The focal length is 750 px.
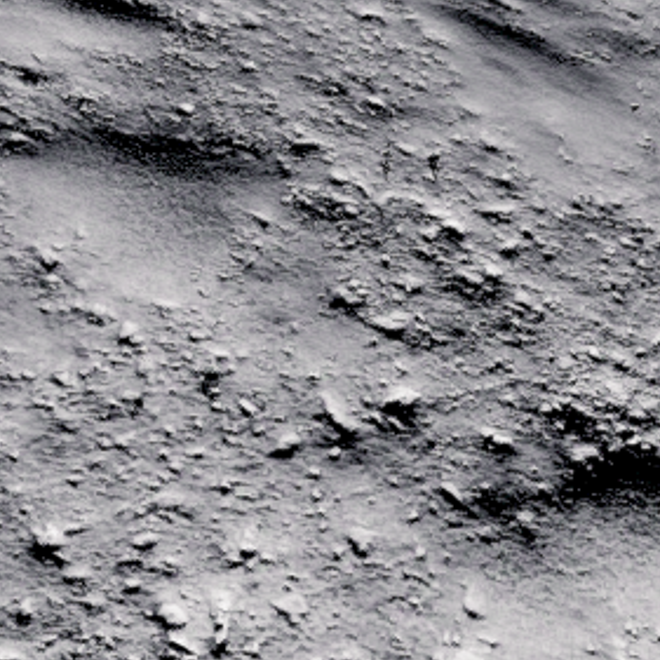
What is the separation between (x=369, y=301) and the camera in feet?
9.74

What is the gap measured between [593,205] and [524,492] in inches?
73.1

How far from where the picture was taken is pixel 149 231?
295cm

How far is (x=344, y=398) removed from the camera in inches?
104

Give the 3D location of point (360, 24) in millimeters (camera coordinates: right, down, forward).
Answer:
(197, -1691, 4336)

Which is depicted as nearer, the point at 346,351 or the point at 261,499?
the point at 261,499

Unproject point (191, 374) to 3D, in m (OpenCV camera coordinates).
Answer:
(-0.44, 0.16, 2.56)

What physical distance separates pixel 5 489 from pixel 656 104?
4.24m

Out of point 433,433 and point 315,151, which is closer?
point 433,433

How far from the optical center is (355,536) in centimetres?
229

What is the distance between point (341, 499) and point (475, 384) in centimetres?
76

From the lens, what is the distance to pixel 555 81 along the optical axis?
4479 millimetres

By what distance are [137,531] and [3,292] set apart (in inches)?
38.2

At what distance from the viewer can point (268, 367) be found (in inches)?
104

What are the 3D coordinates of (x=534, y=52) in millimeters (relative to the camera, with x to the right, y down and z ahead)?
(1280, -1696, 4635)

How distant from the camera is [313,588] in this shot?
7.06ft

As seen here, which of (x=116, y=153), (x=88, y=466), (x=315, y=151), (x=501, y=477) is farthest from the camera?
(x=315, y=151)

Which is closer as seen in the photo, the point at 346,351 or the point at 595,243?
the point at 346,351

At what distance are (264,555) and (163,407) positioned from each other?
59 centimetres

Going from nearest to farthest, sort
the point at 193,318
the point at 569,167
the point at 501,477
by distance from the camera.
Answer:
the point at 501,477, the point at 193,318, the point at 569,167

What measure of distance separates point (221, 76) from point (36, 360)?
1833 millimetres

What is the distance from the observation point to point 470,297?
123 inches

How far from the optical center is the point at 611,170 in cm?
401
